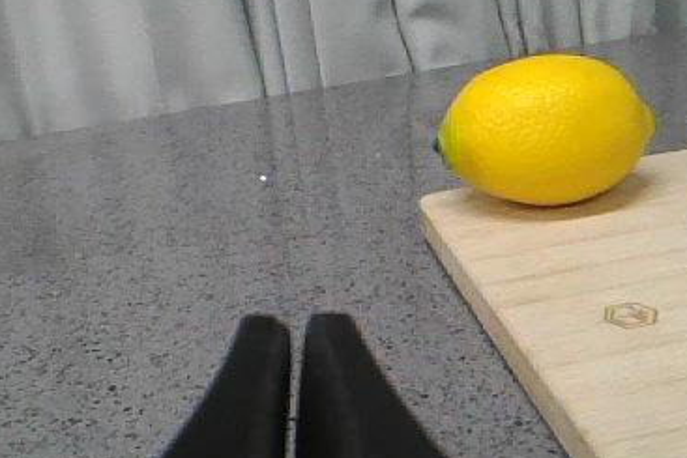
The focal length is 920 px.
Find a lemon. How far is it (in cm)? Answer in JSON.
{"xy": [551, 128], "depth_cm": 37.5}
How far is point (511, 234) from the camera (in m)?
0.383
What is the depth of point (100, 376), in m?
0.358
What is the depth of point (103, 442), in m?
0.315
